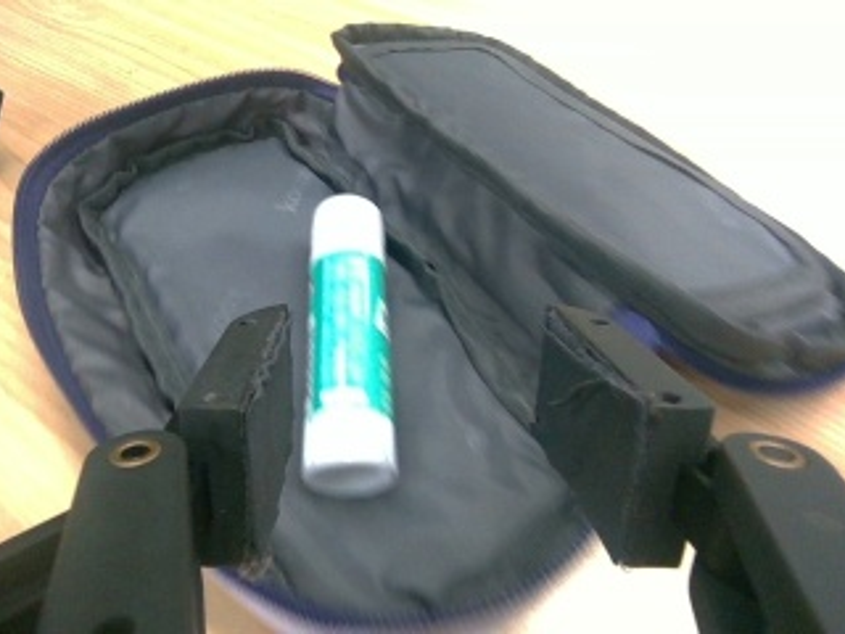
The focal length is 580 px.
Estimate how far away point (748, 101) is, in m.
0.264
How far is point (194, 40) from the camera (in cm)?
33.2
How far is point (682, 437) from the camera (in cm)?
7.0
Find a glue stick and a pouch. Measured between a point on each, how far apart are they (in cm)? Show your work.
Glue stick: pixel (347, 413), depth ~ 15.2 cm
Pouch: pixel (550, 210), depth ~ 16.7 cm
Difference across the image ~ 8.1 cm
Depth difference = 16.7 - 15.2 = 1.5 cm
Total distance = sqrt(difference across the image**2 + depth difference**2) = sqrt(8.1**2 + 1.5**2) = 8.2 cm
